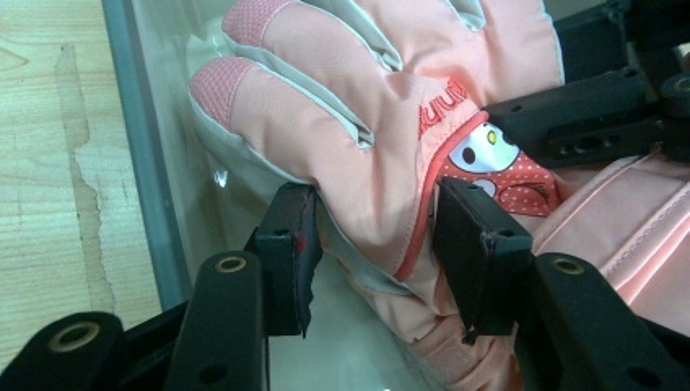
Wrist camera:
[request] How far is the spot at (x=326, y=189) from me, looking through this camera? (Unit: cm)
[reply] 8.2
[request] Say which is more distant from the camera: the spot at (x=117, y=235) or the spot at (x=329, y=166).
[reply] spot at (x=117, y=235)
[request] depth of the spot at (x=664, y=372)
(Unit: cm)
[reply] 4.6
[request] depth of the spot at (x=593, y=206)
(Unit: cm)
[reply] 8.1
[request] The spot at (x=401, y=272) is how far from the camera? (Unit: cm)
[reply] 8.9
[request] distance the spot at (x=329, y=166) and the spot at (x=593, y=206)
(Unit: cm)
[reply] 6.2
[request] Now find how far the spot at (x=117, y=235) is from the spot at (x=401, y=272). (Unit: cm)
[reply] 13.0
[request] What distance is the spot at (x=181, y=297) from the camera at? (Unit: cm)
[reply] 7.4
